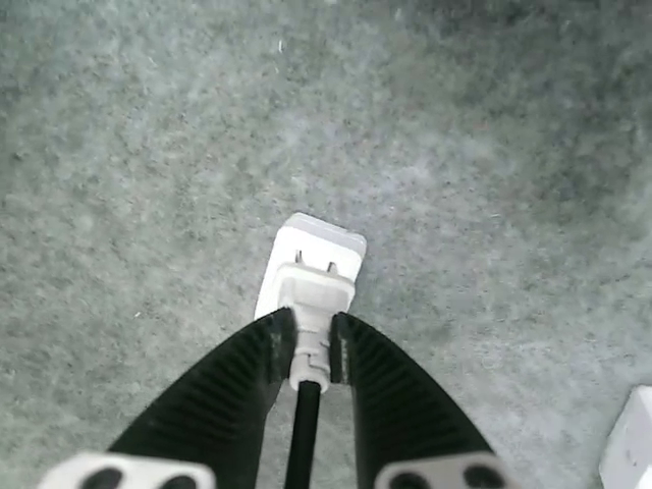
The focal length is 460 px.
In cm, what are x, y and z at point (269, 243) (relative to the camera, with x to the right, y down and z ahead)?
(-2.5, 0.0, 17.1)

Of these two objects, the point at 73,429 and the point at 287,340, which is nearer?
the point at 287,340

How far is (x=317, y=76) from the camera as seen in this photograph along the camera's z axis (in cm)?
14.5

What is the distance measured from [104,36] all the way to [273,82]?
0.186ft

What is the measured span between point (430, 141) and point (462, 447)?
98 mm

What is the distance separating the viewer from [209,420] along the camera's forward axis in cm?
8.5

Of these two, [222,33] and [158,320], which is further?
[158,320]

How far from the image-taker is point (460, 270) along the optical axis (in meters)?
0.165

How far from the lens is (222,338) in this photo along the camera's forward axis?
0.631 feet

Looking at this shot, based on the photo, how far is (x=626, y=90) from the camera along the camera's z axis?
0.135 metres

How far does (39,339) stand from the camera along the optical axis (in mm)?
207

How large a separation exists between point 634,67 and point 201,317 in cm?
17.3

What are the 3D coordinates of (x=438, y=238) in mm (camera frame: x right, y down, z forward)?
(36, -2, 161)

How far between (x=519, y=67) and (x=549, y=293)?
78 millimetres

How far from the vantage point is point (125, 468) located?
70 millimetres

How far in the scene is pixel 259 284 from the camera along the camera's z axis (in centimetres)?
17.9

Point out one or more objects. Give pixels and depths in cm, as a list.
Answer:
- white outlet socket (317, 251): 15.6 cm
- white two-prong plug (315, 291): 14.6 cm

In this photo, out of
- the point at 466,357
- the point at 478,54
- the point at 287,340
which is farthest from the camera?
the point at 466,357
